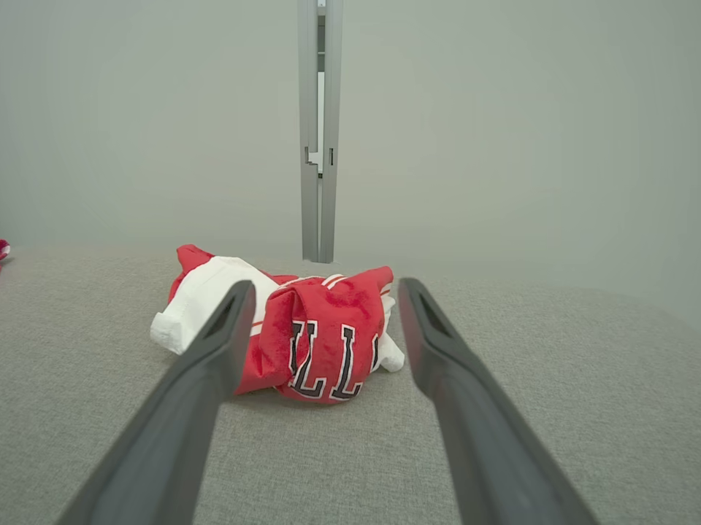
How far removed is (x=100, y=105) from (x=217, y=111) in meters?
0.30

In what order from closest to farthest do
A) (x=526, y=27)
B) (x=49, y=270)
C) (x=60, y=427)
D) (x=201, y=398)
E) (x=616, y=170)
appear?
1. (x=201, y=398)
2. (x=60, y=427)
3. (x=49, y=270)
4. (x=526, y=27)
5. (x=616, y=170)

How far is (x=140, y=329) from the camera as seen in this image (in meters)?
0.35

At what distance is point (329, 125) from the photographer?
2.434 ft

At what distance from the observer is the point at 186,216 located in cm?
85.8

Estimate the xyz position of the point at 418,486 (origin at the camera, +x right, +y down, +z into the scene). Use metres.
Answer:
(0.043, 0.144, 0.234)

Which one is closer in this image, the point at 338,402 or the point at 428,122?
the point at 338,402

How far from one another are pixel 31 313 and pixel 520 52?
0.84 metres

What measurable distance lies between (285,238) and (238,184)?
16.6 centimetres

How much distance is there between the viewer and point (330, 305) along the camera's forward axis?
0.911 feet

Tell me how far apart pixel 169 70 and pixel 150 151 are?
0.19m

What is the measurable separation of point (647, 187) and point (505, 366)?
61.9 centimetres

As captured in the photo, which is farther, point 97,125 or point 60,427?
point 97,125

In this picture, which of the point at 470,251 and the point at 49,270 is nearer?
the point at 49,270

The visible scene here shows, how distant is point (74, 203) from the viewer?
2.887ft

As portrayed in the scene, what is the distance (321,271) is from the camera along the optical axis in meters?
0.51

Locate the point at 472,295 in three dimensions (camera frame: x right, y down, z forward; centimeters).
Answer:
(15.1, 4.2, 46.9)

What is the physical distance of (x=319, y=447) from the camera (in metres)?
0.25

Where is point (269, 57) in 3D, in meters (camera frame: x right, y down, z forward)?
(-0.160, -0.410, 0.702)

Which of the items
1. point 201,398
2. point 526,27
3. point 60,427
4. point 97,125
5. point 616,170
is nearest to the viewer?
point 201,398

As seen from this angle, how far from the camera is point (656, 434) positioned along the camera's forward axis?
0.28 m

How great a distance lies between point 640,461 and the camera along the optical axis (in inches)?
10.31

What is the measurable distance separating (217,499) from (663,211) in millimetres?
898
